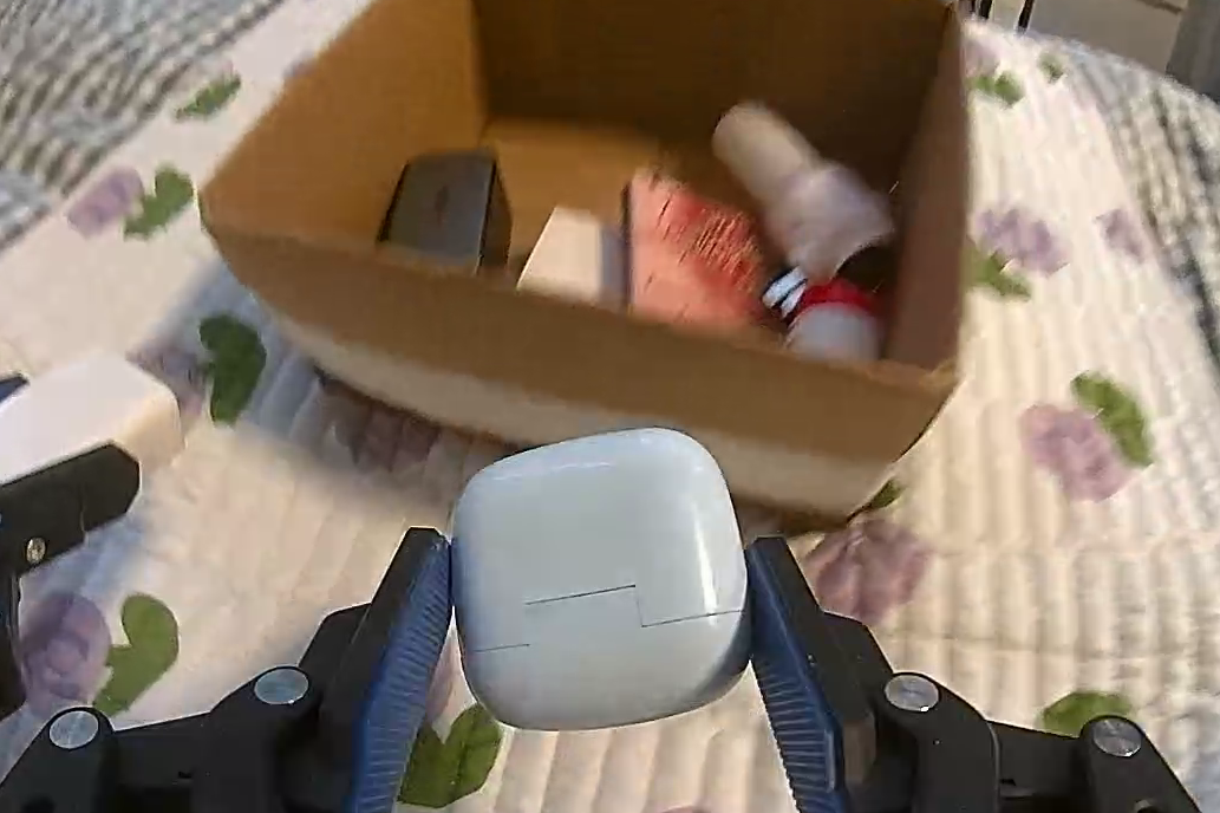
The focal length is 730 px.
Prompt: The white earbud case — how wide is it in reality, in centimetres? No need to be exact. Say it as you would aloud.
Response: four centimetres

Prompt: Would you say the box or the white earbud case is farther from the camera?
Response: the box

Prompt: distance from camera to the charger, in centimetres? No need to be exact. Say it as you would aloud.
Response: thirteen centimetres

